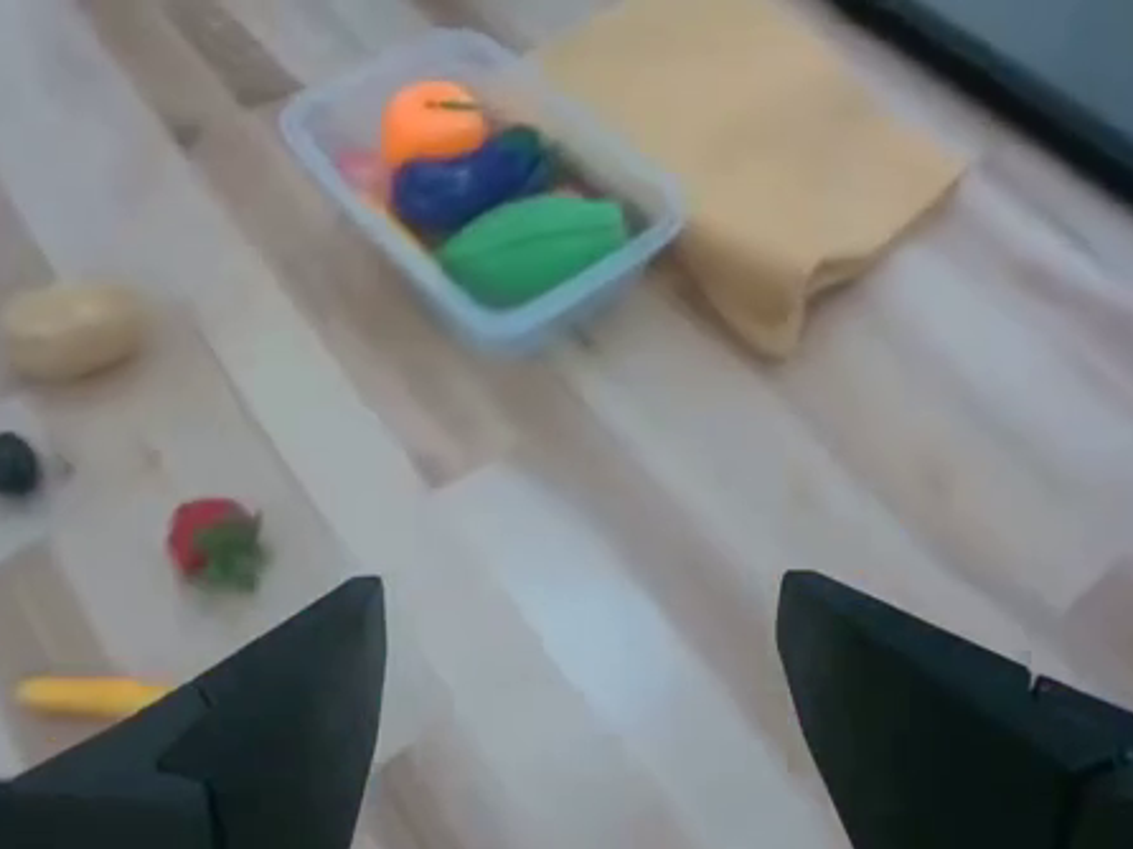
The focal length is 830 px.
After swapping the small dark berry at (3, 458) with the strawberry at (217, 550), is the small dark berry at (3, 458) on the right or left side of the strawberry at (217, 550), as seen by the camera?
right
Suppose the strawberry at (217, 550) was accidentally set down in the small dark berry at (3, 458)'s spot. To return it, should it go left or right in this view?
right
